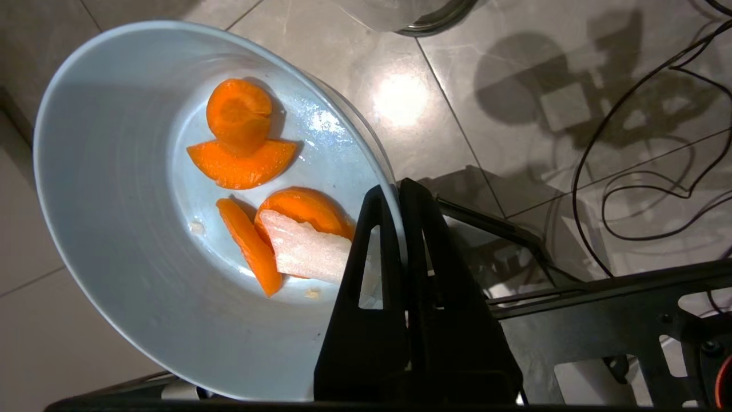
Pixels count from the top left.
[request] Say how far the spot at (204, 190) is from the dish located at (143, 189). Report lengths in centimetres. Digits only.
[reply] 2
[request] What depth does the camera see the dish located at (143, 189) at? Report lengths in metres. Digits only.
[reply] 0.13
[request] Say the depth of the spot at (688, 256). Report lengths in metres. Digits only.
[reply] 0.69
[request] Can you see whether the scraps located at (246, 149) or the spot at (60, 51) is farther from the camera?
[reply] spot at (60, 51)
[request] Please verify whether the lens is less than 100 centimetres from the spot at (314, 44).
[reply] Yes
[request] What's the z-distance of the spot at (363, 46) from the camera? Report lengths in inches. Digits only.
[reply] 28
